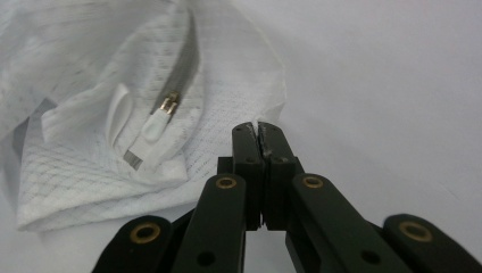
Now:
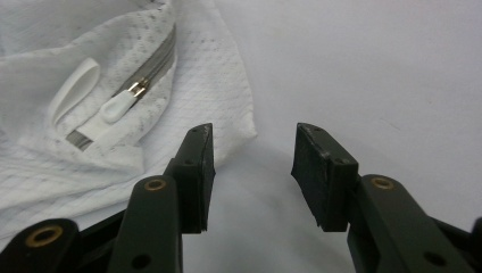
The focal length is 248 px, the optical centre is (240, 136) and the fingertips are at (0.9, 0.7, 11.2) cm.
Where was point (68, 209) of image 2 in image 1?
[131, 209]
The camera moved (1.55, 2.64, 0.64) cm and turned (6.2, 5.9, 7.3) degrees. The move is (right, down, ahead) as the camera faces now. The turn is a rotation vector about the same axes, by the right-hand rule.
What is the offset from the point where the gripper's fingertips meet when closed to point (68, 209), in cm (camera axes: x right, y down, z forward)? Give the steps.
Same point in image 1: (131, 209)
Lens distortion: small
Corrected for the turn = (131, 209) rotated by (-6.2, -5.9, -7.3) degrees = (107, 261)
Shift in y = 261 - 209 = 52 px
Pixels from centre = 261 - 136 = 125 px
Depth = (focal length * move down - pixels from centre * move ahead) / shift = (248 * 2.64 - 125 * 0.64) / 52 = (654.72 - 80) / 52 = 574.72 / 52 = 11.1 cm
Right of the camera = (x - centre x) * depth / focal length = (68 - 240) * 11.1 / 248 = -7.7 cm
Down from the camera = (y - centre y) * depth / focal length = (209 - 136) * 11.1 / 248 = 3.3 cm
Offset = (right, down, depth) - fingertips = (-7.7, 3.3, 11.1) - (0.9, 0.7, 11.2) = (-8.6, 2.6, -0.1) cm
If I closed now, would that point be between the fingertips? no
